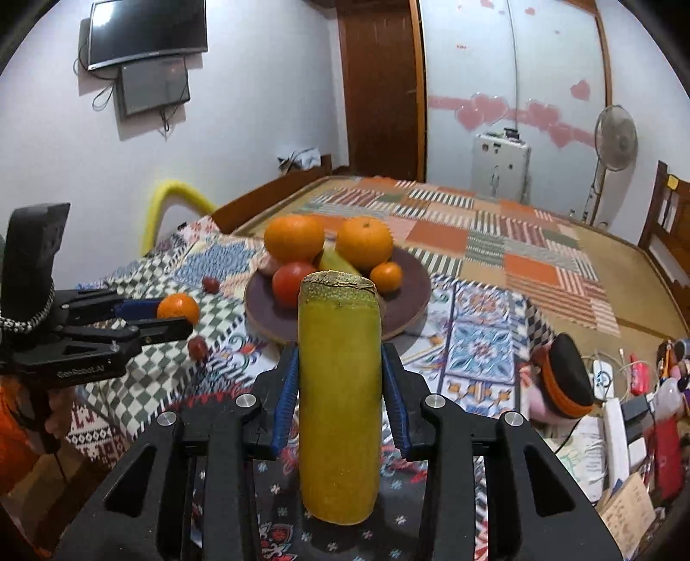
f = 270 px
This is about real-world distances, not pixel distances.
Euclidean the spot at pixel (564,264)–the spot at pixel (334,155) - 252.2 cm.
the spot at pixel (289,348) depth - 11.0 cm.
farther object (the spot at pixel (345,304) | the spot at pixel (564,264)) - The spot at pixel (564,264).
